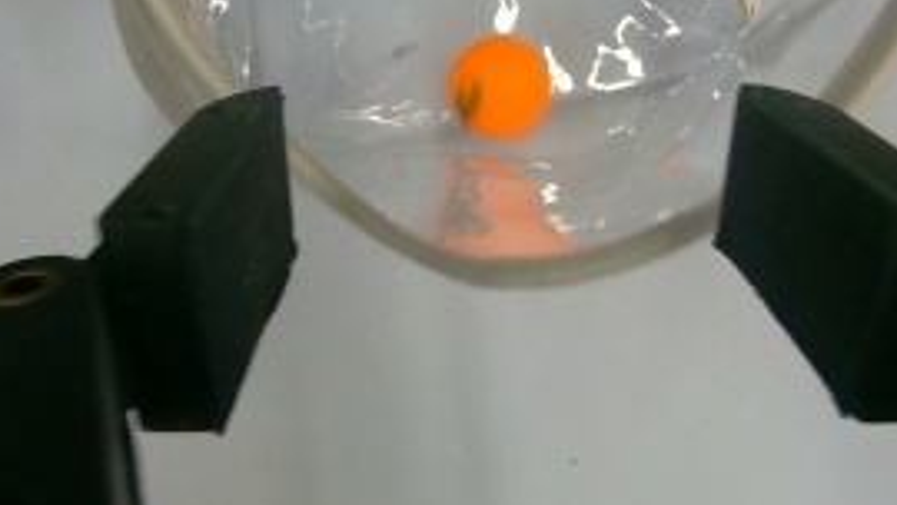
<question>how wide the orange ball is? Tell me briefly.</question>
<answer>That'd be about 43 millimeters.</answer>
